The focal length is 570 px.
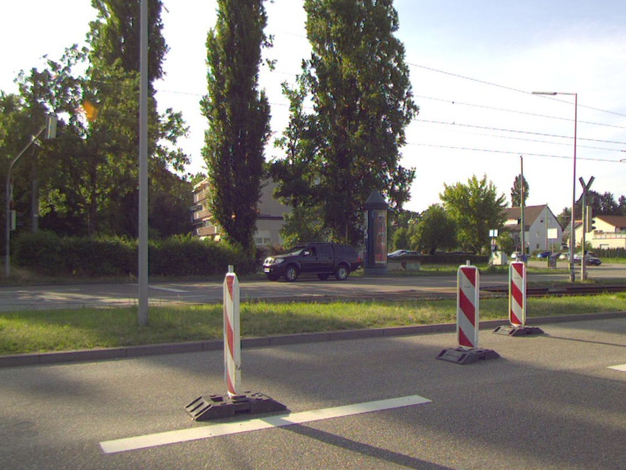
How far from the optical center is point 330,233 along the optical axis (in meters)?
45.8

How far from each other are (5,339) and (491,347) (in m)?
6.23

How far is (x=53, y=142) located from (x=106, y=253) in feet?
17.8

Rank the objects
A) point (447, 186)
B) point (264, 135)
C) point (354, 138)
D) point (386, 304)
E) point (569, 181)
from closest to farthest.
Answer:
point (386, 304)
point (569, 181)
point (354, 138)
point (264, 135)
point (447, 186)

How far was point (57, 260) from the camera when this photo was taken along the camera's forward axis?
1018 inches

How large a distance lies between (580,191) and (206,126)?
94.1ft

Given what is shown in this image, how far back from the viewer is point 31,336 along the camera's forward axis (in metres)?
7.20

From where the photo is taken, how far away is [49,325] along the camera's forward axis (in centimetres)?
803

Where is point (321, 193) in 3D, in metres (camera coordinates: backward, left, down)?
(-40.69, -0.63, -2.90)

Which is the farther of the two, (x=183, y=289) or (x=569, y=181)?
(x=569, y=181)

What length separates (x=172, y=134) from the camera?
97.8ft

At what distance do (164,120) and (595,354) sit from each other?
24.5 metres

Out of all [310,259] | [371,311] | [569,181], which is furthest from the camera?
[310,259]

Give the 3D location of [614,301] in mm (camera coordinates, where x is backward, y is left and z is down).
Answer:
(-12594, -6697, 1412)

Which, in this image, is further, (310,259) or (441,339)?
(310,259)

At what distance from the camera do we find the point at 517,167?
60.0 metres

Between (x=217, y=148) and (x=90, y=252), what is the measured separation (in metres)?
18.2

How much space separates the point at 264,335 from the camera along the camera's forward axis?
8137 mm

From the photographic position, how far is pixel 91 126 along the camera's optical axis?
85.8 feet

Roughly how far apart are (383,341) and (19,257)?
73.3 feet

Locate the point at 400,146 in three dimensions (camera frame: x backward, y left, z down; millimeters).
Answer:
(-46627, -7166, -6950)

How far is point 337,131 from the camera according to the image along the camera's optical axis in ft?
151

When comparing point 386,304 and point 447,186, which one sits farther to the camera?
point 447,186
